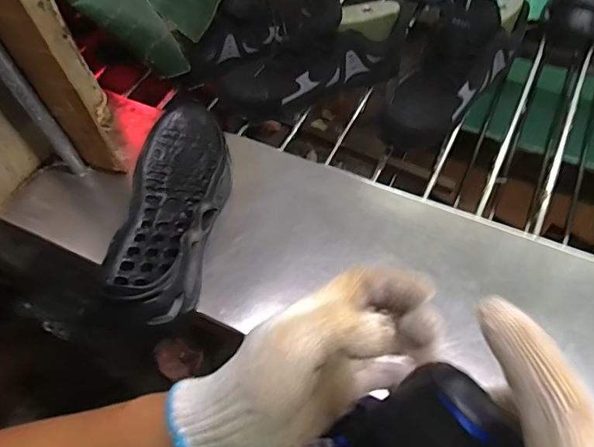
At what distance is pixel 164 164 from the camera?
0.615 meters

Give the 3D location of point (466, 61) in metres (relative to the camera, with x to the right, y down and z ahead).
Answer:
(0.219, -0.209, 0.610)

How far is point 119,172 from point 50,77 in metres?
0.157

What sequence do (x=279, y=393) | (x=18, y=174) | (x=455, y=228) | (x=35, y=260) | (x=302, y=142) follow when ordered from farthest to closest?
1. (x=302, y=142)
2. (x=35, y=260)
3. (x=18, y=174)
4. (x=455, y=228)
5. (x=279, y=393)

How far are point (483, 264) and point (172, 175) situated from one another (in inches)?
15.17

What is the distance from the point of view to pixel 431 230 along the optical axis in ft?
1.793

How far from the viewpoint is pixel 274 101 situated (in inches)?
26.44

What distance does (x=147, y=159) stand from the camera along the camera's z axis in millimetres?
612

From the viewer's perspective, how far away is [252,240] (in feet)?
1.841

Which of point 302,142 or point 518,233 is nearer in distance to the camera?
point 518,233

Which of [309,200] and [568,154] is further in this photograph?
[568,154]

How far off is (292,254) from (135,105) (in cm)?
36.0

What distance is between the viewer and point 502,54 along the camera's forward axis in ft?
2.112

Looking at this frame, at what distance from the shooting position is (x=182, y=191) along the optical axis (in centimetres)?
59.3

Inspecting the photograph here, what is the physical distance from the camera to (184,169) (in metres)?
0.612

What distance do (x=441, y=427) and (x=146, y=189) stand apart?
468 millimetres

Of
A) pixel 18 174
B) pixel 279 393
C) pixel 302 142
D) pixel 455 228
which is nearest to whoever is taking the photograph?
pixel 279 393

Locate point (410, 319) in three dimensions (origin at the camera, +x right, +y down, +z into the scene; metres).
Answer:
(0.074, 0.062, 0.312)

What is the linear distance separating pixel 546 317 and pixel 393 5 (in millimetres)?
455

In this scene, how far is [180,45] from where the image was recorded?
0.677 m

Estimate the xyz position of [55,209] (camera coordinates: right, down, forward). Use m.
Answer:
(-0.302, -0.017, 0.611)

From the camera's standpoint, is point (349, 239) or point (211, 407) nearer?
point (211, 407)

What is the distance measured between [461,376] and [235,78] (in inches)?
21.87
